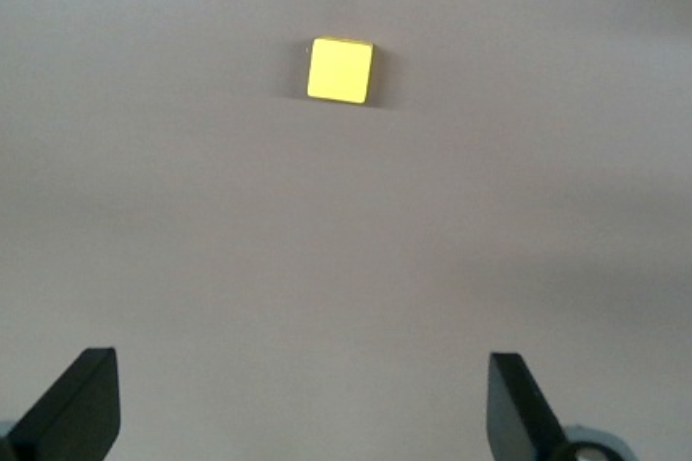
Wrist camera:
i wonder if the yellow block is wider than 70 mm nope
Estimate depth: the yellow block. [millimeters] about 540 mm
